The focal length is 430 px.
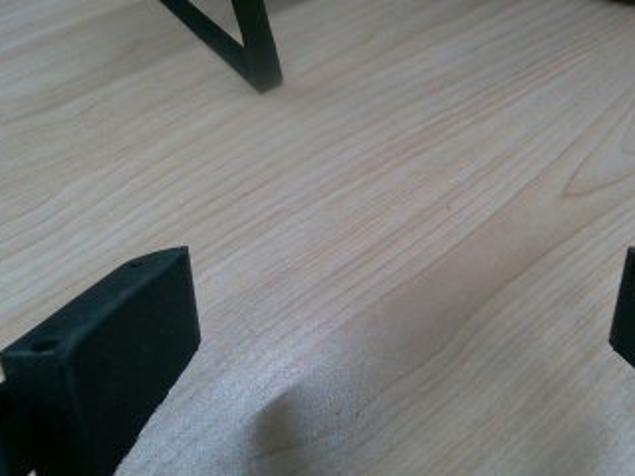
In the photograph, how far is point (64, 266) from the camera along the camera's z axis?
7.93 inches

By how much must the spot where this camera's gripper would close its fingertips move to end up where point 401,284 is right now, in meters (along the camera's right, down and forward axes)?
(0.013, 0.012, 0.060)

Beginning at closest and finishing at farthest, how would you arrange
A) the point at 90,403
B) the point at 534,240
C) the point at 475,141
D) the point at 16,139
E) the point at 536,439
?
the point at 90,403
the point at 536,439
the point at 534,240
the point at 475,141
the point at 16,139

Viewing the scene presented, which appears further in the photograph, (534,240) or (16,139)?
(16,139)

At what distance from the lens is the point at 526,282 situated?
16.2 cm

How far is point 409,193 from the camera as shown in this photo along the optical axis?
0.20 m

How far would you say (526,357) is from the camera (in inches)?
5.72

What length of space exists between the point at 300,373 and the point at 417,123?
14.3cm

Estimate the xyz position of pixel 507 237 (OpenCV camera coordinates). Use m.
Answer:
(0.081, 0.000, 0.176)

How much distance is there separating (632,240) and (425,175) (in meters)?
0.09

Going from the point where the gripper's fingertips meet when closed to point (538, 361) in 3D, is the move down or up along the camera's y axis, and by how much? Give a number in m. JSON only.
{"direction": "down", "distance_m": 0.037}

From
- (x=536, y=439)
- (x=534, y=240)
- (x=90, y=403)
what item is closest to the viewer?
(x=90, y=403)

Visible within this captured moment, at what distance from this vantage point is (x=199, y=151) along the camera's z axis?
0.24 m

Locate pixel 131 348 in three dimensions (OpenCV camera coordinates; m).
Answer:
(-0.031, 0.018, 0.075)

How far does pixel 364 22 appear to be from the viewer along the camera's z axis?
0.977 feet

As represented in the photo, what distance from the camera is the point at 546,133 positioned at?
20.8 centimetres

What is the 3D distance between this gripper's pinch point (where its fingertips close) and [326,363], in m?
0.06

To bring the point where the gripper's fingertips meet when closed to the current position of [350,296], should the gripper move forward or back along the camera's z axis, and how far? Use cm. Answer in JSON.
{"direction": "forward", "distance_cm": 6.0}

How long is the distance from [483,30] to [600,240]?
0.17 metres

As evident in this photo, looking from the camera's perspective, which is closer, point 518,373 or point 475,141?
point 518,373

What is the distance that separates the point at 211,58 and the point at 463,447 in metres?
0.27

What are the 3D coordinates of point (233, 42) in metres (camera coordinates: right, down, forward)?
(-0.051, -0.120, 0.268)

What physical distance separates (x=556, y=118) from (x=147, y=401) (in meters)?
0.23

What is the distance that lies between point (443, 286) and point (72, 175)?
201mm

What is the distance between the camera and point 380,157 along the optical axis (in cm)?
21.5

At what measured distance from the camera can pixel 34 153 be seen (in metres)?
0.26

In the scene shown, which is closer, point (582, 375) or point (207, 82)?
point (582, 375)
